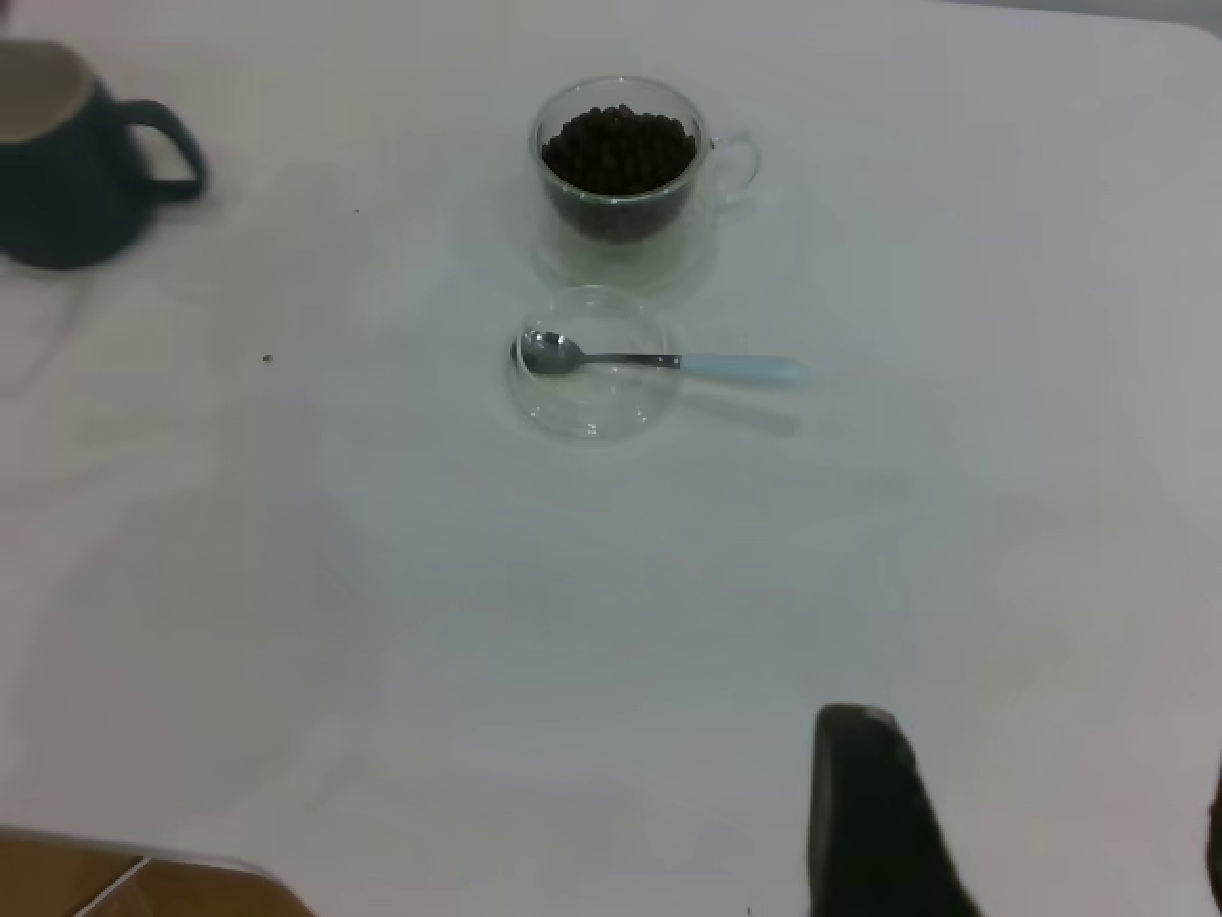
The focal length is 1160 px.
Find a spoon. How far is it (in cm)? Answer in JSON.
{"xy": [548, 354], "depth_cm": 56.7}
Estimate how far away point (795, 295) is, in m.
0.586
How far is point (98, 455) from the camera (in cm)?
54.0
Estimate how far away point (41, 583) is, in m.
0.507
